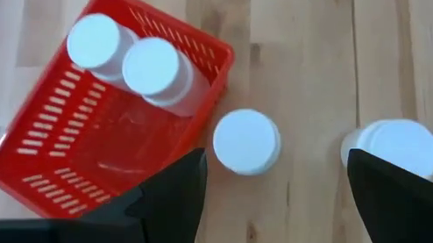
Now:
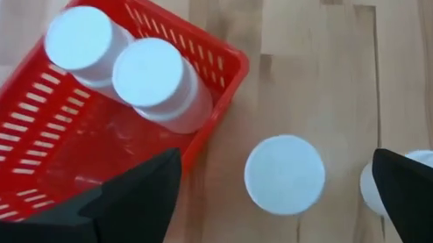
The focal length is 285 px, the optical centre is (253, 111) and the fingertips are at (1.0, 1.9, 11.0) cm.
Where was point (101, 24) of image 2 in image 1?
[110, 28]
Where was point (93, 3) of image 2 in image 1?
[102, 11]
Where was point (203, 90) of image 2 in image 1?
[199, 78]
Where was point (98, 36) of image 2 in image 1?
[108, 38]
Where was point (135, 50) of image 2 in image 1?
[140, 48]
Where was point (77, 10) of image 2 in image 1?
[90, 17]
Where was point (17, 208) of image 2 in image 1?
[55, 182]
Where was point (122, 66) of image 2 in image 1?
[129, 61]
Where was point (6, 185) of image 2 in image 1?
[45, 165]
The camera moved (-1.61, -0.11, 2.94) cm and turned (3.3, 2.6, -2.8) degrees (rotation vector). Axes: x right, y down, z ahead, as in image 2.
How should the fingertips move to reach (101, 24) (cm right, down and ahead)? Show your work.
Match in image 1: (110, 28)
Lens distortion: small
With the camera's turn undone = (110, 28) rotated by (-3.3, -2.6, 2.8) degrees = (100, 37)
Shift in y = 37 - 24 = 13 px
Pixels from centre = 37 - 111 = -74 px
Depth = (focal length * move down - pixels from centre * move ahead) / shift = (285 * (-0.11) - (-74) * 2.94) / 13 = (-31.35 - (-217.56)) / 13 = 186.21 / 13 = 14.3 cm
Right of the camera ≈ -7.7 cm
Down from the camera ≈ -4.5 cm
From the fingertips = (right, down, depth) - fingertips = (-7.7, -4.5, 14.3) - (1.0, 1.9, 11.0) = (-8.7, -6.4, 3.3) cm
Between the fingers? no
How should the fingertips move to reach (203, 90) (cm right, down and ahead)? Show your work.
Match in image 1: (199, 78)
Lens distortion: small
With the camera's turn undone = (199, 78) rotated by (-3.3, -2.6, 2.8) degrees = (187, 91)
Shift in x = 187 - 203 = -16 px
Pixels from centre = 187 - 253 = -66 px
Depth = (focal length * move right - pixels from centre * move ahead) / shift = (285 * (-1.61) - (-66) * 2.94) / (-16) = (-458.85 - (-194.04)) / (-16) = -264.81 / (-16) = 16.6 cm
Right of the camera = (x - centre x) * depth / focal length = (203 - 253) * 16.6 / 285 = -2.9 cm
Down from the camera = (y - centre y) * depth / focal length = (90 - 111) * 16.6 / 285 = -1.2 cm
From the fingertips = (right, down, depth) - fingertips = (-2.9, -1.2, 16.6) - (1.0, 1.9, 11.0) = (-3.9, -3.1, 5.6) cm
Between the fingers? no
